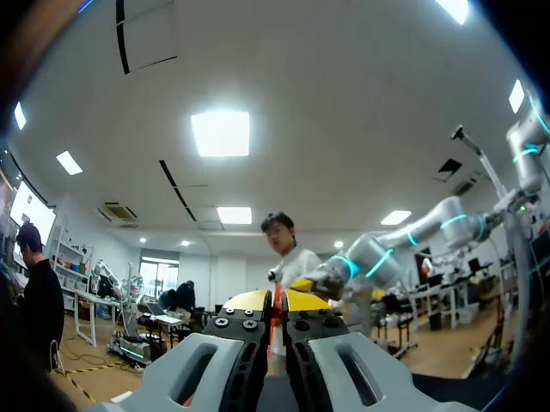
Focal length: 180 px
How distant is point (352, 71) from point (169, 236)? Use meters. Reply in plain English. It comes to 4.57 m.
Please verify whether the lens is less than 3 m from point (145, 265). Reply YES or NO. NO.
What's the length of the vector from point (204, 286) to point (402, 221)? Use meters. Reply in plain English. Somewhere around 5.63 m.
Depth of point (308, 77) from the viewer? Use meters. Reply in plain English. Somewhere near 1.26 m.
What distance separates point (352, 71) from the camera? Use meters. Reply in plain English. Somewhere near 1.16 m.
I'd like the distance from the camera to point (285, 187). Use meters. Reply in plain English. The depth is 2.66 m.
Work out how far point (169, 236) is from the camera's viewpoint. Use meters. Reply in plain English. Roughly 3.78 m from the viewpoint.
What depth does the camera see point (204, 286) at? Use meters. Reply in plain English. Roughly 4.44 m.
